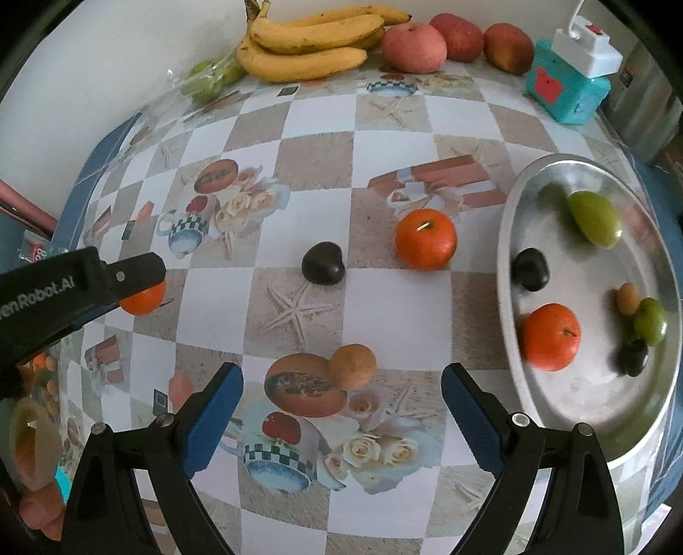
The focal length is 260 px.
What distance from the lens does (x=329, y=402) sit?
14.7cm

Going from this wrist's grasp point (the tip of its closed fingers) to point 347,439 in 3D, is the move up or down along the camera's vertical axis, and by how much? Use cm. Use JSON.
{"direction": "down", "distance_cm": 5.1}

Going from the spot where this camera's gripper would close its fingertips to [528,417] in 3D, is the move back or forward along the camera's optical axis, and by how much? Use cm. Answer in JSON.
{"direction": "back", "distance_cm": 6.6}

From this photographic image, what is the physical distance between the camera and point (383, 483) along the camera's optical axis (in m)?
0.128

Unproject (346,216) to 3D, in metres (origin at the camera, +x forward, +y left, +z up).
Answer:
(0.174, -0.004, 0.053)

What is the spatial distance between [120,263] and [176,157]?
222 millimetres

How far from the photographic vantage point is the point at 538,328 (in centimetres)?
11.2

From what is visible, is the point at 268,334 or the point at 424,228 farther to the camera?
the point at 268,334

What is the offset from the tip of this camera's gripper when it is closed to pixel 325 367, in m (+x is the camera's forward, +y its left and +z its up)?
(0.024, 0.010, -0.008)

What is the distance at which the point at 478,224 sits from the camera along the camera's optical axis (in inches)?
6.14

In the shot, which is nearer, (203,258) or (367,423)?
(367,423)

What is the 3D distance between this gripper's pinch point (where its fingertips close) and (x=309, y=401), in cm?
4.1

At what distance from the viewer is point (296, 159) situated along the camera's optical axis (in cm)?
19.3

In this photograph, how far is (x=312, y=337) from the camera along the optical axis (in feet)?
0.522

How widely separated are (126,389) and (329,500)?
0.208 meters

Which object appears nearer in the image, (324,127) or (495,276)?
(495,276)

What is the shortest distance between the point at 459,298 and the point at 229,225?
177mm

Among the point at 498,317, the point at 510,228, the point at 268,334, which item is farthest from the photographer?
the point at 268,334

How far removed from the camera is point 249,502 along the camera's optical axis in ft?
0.445

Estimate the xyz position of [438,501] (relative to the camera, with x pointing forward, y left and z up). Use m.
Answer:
(0.118, -0.062, -0.132)

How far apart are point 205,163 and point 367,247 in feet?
0.635

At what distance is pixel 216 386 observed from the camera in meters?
0.088

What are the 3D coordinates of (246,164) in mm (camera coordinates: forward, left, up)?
(204, 84, 116)

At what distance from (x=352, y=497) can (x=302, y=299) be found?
13.4 cm

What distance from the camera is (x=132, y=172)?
0.251 meters

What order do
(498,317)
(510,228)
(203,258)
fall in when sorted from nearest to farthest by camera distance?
(510,228), (498,317), (203,258)

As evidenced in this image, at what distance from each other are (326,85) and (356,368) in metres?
0.277
